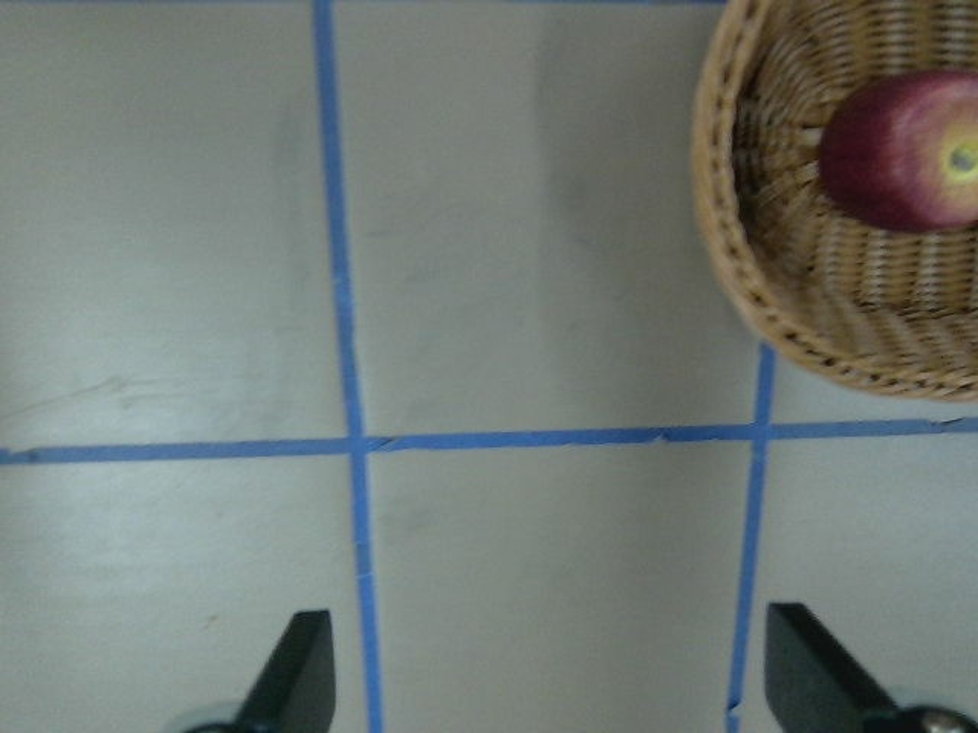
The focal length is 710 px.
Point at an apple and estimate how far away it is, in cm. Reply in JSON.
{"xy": [897, 148], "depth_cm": 31.4}
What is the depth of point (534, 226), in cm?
37.6
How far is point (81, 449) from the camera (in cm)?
39.1
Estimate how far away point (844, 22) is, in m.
0.36
